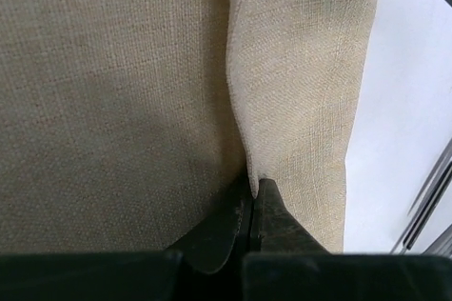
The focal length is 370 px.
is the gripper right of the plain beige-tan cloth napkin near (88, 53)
yes
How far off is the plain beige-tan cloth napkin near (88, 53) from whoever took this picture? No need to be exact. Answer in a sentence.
From the lens, the plain beige-tan cloth napkin near (88, 53) is about 89 millimetres away.
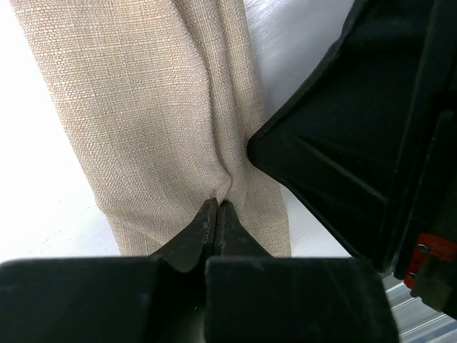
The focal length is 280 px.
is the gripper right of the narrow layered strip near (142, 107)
yes
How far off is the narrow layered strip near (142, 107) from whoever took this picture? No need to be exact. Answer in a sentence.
From the lens, the narrow layered strip near (142, 107) is about 129 millimetres away.
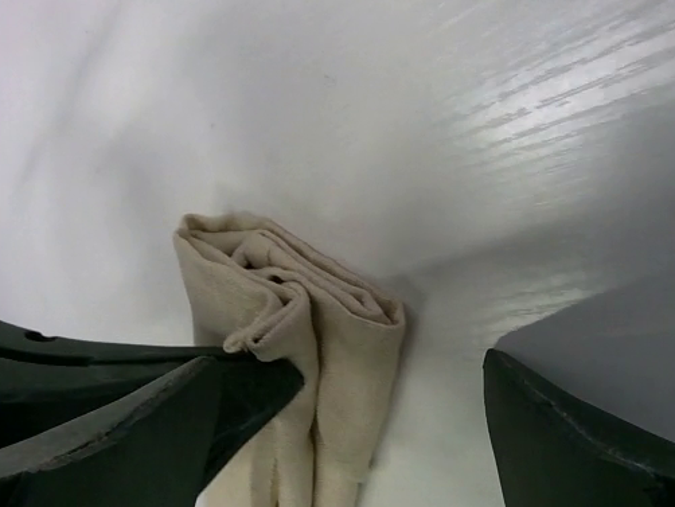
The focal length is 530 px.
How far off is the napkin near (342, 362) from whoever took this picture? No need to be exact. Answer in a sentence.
From the lens, the napkin near (342, 362) is about 171 millimetres away.
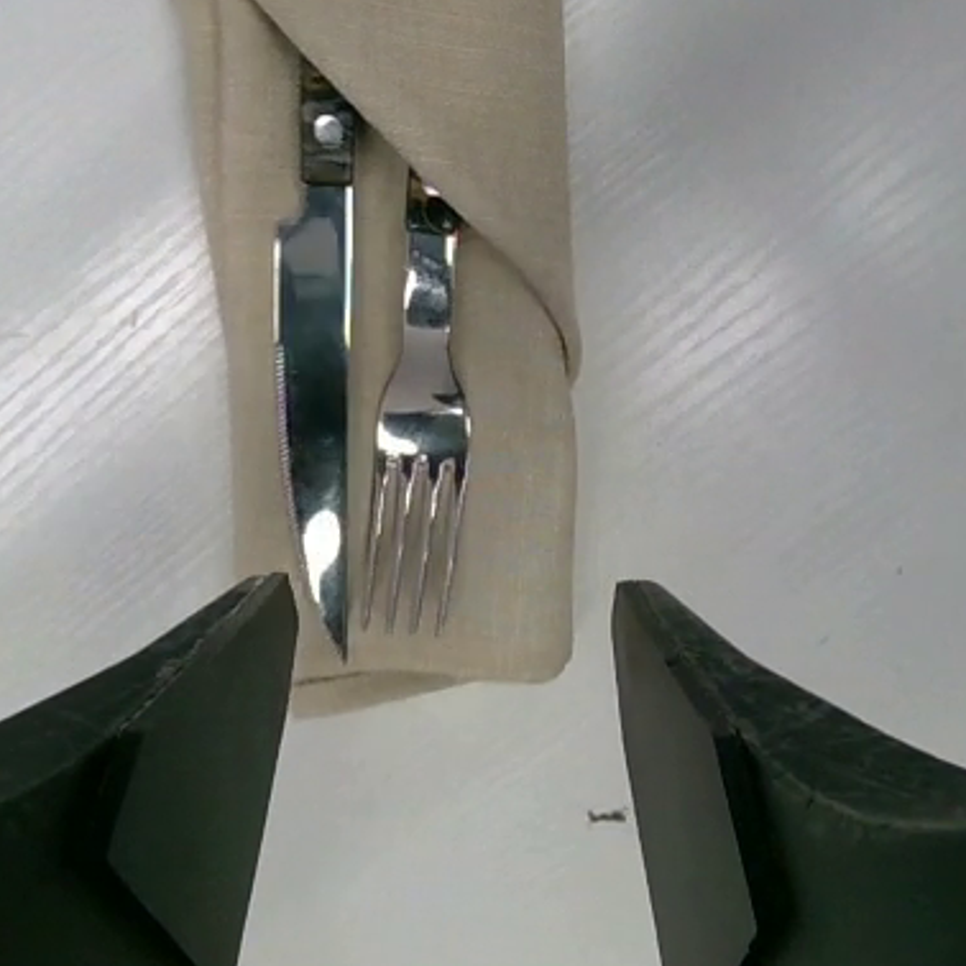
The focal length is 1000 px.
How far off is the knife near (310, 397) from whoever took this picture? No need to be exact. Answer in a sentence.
From the lens, the knife near (310, 397) is about 245 millimetres away.
